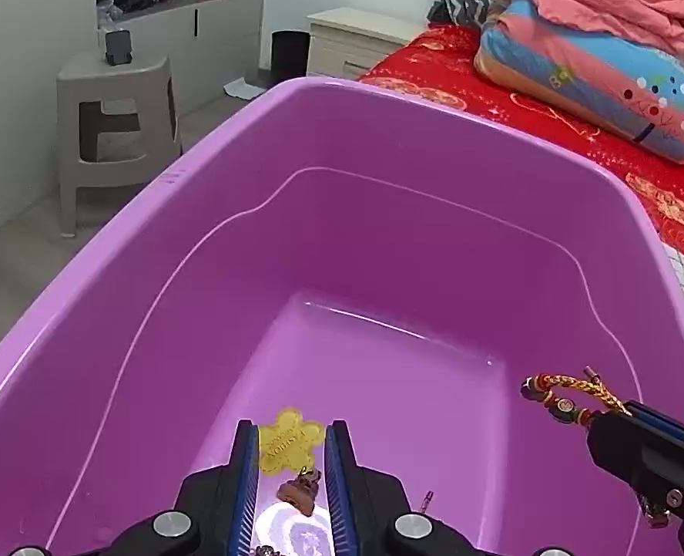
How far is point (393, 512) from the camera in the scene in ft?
0.27

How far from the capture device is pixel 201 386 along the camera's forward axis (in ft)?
0.85

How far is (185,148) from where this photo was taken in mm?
1667

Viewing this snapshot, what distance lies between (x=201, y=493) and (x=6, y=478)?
0.07 meters

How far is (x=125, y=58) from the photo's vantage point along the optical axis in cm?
102.5

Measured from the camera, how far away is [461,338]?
392mm

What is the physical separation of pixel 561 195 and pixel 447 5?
5.389 ft

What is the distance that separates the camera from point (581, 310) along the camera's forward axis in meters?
0.29

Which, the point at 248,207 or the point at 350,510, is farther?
the point at 248,207

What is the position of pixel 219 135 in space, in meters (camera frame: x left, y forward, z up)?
(0.059, 0.223, 0.072)

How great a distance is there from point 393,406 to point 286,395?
0.08 metres

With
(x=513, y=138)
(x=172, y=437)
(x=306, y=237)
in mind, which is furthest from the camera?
(x=306, y=237)

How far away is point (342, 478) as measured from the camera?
0.308ft

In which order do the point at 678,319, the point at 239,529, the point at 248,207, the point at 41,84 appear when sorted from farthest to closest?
the point at 41,84 > the point at 248,207 > the point at 678,319 > the point at 239,529

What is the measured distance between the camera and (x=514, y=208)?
0.32 m

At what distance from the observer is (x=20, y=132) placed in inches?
43.73

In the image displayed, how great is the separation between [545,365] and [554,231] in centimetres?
9.6

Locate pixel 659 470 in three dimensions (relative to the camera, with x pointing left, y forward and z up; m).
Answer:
(-0.087, 0.098, -0.048)

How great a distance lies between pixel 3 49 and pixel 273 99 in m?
1.21

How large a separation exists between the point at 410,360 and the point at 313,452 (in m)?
0.27

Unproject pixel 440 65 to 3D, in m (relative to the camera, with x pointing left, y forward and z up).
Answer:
(-0.271, 1.147, 0.560)

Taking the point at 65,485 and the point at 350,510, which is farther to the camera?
the point at 65,485

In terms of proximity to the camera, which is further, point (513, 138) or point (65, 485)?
point (513, 138)
